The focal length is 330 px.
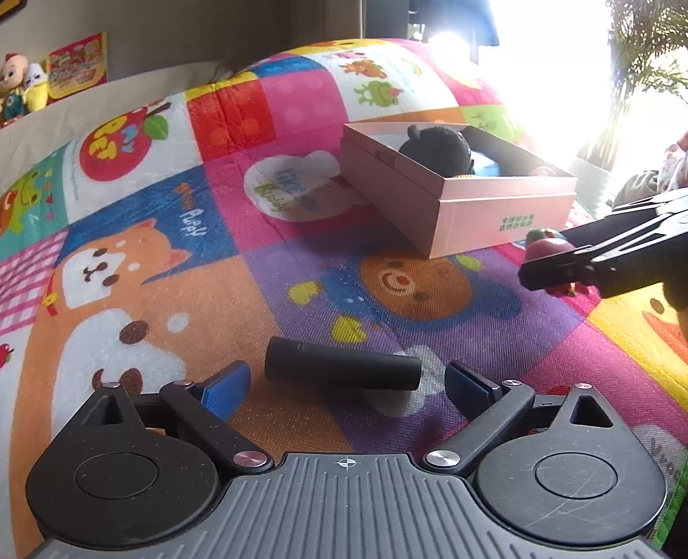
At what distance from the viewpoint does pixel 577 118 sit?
1.611 metres

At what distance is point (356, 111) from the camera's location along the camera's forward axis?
1.336 feet

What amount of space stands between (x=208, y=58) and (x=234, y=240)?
1.032 metres

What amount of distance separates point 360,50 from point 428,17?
46.73 inches

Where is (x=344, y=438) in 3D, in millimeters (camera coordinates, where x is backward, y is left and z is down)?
(-137, 0, 73)

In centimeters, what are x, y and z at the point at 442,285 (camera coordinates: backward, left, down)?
(-23.0, -7.1, 0.4)

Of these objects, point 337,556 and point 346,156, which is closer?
point 337,556

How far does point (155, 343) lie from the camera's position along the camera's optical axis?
6.94 inches

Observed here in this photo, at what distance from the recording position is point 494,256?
264 mm

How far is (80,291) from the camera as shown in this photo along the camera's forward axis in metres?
0.212

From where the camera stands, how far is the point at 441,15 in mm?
1179

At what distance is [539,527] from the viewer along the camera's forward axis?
34 mm

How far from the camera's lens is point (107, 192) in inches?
12.69

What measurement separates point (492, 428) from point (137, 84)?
1.094 metres

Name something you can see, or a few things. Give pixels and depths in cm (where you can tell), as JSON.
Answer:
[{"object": "colourful play mat", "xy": [148, 267], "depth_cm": 23.9}, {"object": "box", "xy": [502, 219], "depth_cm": 26.1}, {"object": "black cylinder", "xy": [342, 369], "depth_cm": 14.8}, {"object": "potted plant", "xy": [642, 61]}]

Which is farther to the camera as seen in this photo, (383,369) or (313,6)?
(313,6)

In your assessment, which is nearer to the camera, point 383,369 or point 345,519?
point 345,519

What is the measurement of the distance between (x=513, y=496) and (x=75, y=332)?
0.856 feet
